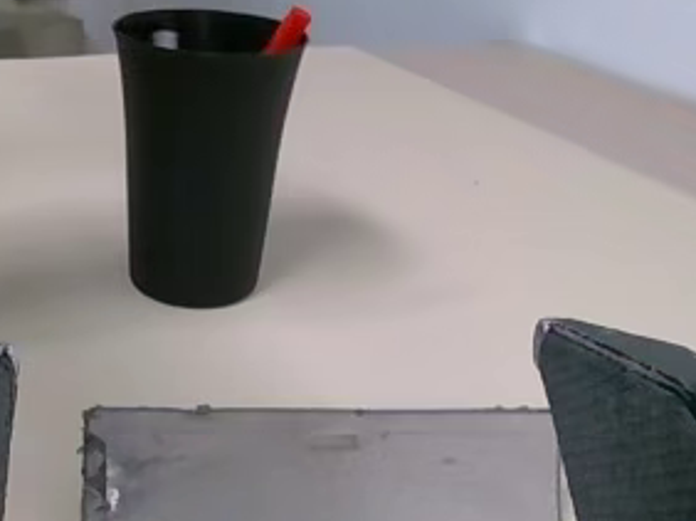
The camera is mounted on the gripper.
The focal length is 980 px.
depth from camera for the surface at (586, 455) 0.096 m
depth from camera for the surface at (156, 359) 0.385 m
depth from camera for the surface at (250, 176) 0.418 m
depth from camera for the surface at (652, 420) 0.083 m
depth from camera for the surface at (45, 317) 0.402 m
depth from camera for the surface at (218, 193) 0.417 m
